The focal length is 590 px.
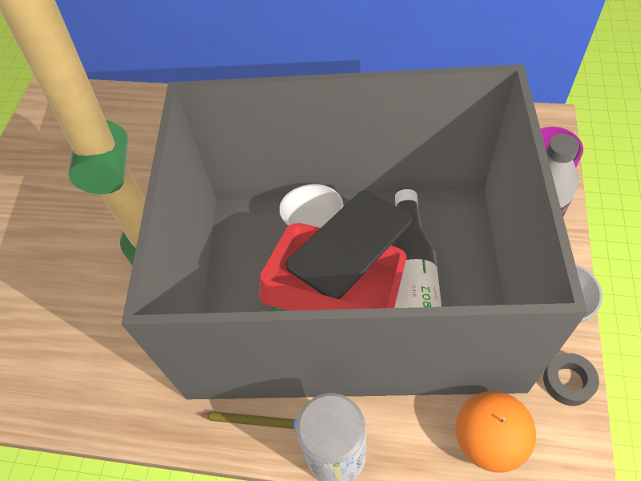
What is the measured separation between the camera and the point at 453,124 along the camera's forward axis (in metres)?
0.725

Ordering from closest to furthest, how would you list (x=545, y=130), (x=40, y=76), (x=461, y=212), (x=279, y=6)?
(x=40, y=76)
(x=545, y=130)
(x=461, y=212)
(x=279, y=6)

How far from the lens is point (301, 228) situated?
2.350ft

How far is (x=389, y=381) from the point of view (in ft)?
2.129

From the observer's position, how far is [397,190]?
0.839m

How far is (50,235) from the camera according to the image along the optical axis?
84.8 centimetres

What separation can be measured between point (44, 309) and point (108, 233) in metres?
0.132

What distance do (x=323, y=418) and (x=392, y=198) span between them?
1.216 ft

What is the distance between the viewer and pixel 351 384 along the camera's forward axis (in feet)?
2.160

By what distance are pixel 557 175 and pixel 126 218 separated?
1.646 feet

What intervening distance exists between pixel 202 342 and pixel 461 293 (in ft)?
1.152

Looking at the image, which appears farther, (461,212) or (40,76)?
(461,212)

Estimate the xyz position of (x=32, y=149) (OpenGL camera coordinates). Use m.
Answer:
(-0.456, 0.144, -0.938)

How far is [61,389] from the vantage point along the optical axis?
725 millimetres

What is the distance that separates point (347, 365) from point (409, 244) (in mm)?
191

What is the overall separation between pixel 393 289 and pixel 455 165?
0.237m

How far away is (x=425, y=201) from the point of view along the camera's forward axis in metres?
0.831

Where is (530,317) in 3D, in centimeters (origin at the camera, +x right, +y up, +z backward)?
(17.9, -6.6, -50.7)

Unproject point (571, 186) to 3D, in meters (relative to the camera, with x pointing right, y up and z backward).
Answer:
(0.280, 0.060, -0.660)

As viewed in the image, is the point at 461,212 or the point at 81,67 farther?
the point at 461,212

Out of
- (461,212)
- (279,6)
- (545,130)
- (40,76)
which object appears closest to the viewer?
(40,76)

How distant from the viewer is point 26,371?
740 mm

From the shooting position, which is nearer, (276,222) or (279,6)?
(276,222)
